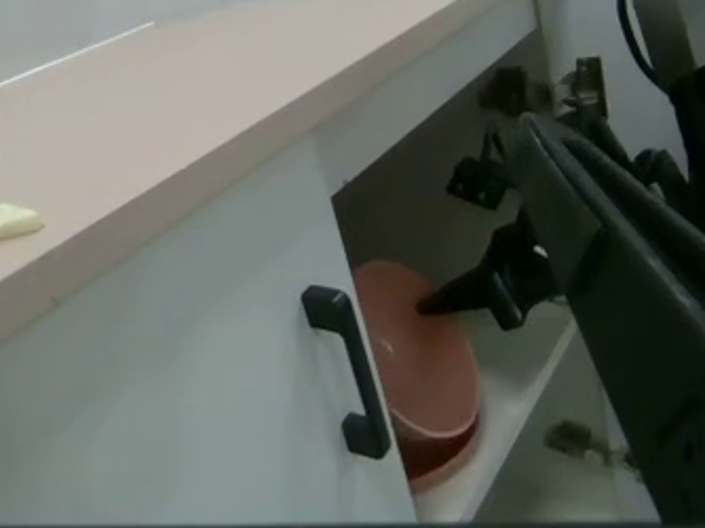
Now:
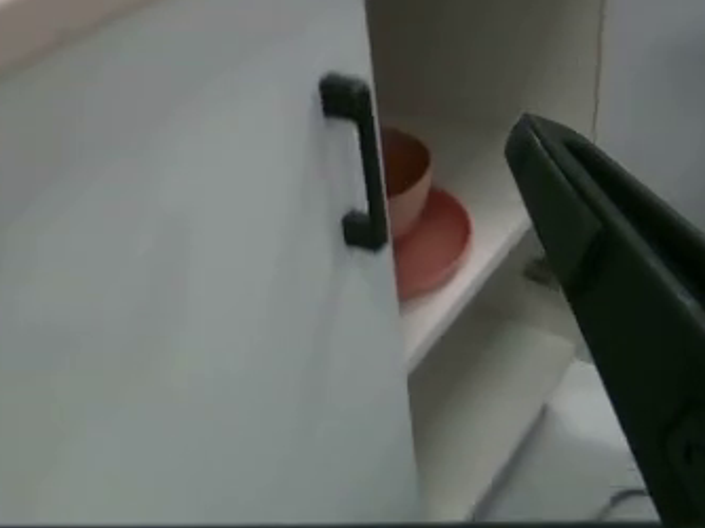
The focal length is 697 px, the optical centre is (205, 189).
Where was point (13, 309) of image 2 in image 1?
out of view
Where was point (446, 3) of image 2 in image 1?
[419, 179]
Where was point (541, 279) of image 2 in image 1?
[566, 449]
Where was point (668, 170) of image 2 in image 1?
hidden
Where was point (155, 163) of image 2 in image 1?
[151, 400]
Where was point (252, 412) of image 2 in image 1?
out of view
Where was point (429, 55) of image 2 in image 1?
[411, 229]
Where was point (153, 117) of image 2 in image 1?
[146, 356]
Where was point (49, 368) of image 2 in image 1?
out of view
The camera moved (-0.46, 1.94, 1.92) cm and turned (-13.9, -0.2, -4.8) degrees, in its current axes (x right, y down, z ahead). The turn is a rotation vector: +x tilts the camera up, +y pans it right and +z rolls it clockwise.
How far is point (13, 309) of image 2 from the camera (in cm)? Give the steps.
In image 1: out of view, so can't triangulate
Depth ≈ 20.7 cm
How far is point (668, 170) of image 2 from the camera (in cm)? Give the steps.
In image 1: hidden, so can't triangulate
Depth ≈ 65.4 cm
